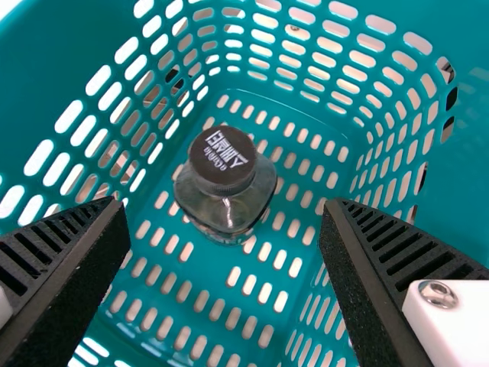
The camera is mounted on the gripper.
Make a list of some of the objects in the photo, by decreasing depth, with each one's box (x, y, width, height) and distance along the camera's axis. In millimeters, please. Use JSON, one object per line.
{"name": "teal plastic basket", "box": [0, 0, 489, 367], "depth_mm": 300}
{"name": "glass bottle with black cap", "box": [174, 125, 103, 120], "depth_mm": 165}

